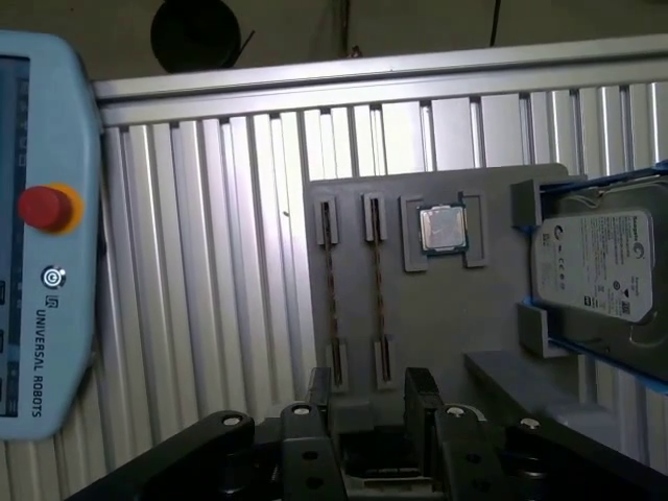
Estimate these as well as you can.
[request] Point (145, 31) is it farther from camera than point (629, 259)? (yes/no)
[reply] yes
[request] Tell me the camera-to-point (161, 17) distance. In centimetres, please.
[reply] about 111.3cm
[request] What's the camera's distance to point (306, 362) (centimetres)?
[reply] about 33.0cm
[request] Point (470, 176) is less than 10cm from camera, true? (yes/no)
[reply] no
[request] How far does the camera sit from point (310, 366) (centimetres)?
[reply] about 33.0cm
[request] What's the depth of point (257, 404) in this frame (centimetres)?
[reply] about 33.1cm
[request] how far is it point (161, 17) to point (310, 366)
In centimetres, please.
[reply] about 116.7cm
